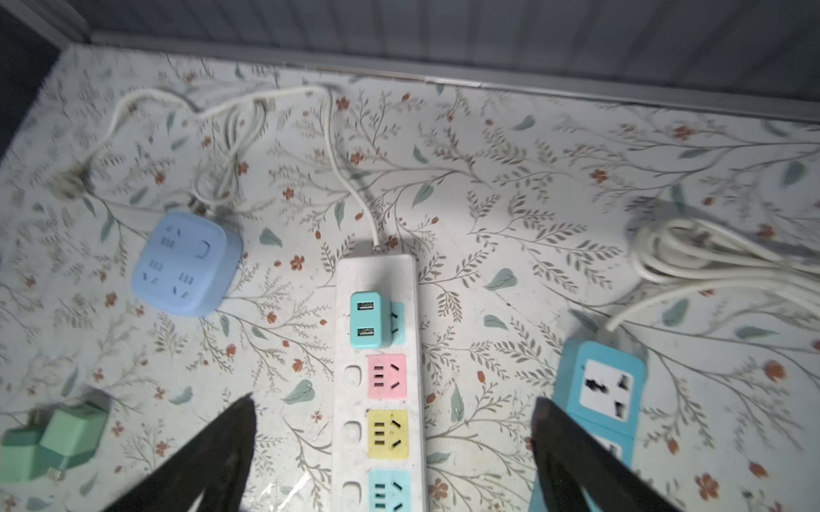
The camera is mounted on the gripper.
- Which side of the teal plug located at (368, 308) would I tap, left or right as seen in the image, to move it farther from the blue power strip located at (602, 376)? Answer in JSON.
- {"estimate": "right"}
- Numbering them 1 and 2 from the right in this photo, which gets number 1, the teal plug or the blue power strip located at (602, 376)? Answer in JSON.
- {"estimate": "the blue power strip"}
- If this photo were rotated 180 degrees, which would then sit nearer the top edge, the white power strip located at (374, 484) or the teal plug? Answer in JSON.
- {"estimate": "the white power strip"}
